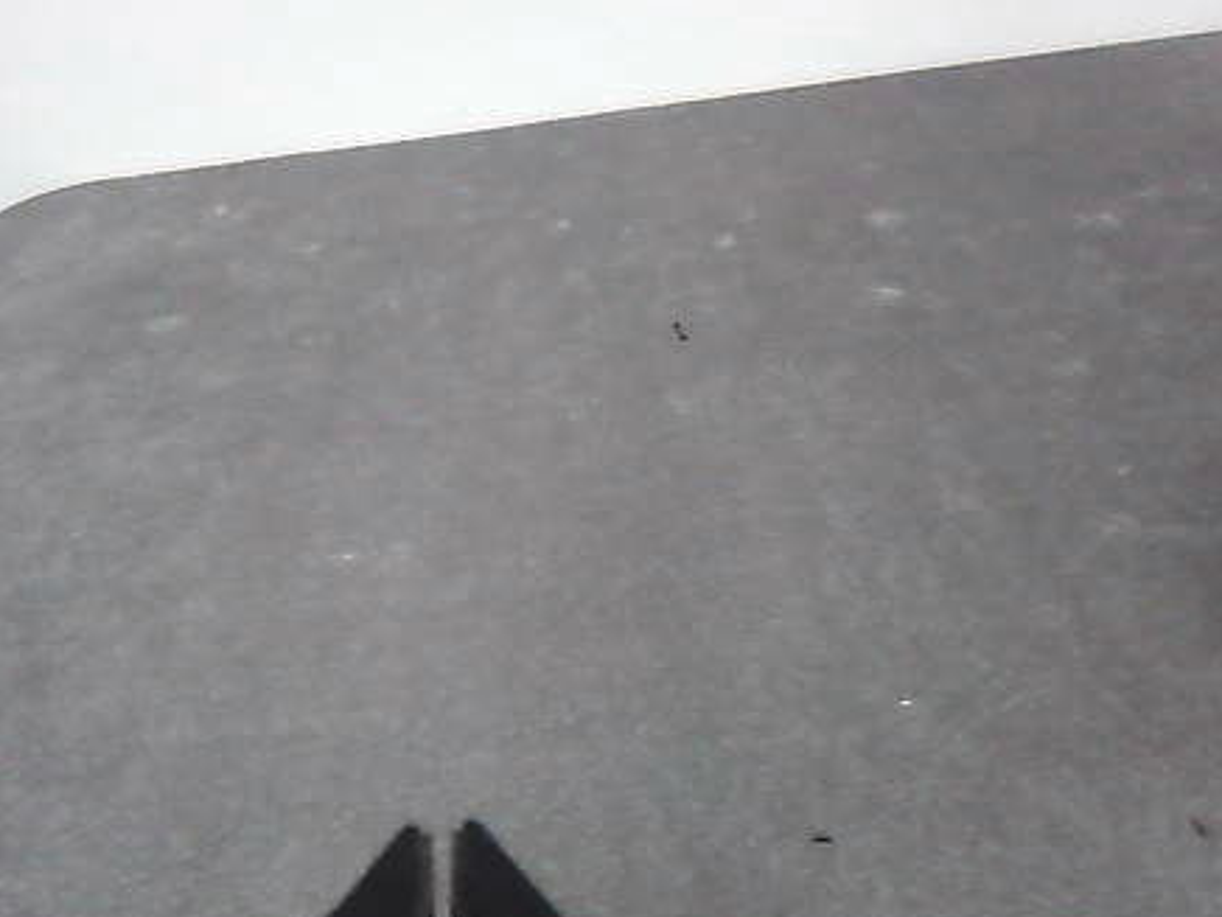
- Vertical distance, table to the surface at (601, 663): 0.0 cm
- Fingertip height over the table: 11.4 cm
